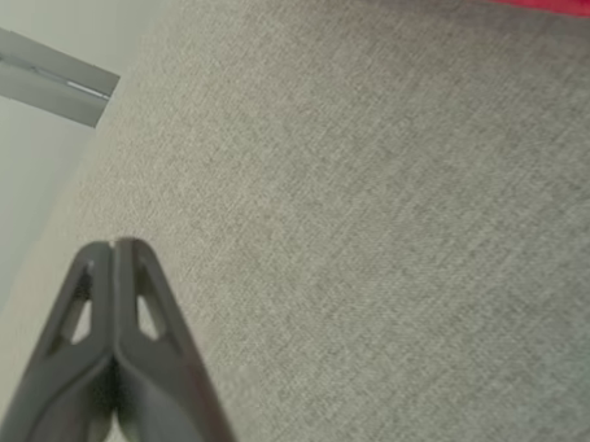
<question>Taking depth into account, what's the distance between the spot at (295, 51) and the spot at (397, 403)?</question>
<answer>Approx. 130 millimeters</answer>
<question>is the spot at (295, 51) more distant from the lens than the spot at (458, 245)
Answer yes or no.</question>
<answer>Yes</answer>
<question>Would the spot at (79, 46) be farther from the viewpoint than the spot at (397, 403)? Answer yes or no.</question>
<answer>Yes</answer>
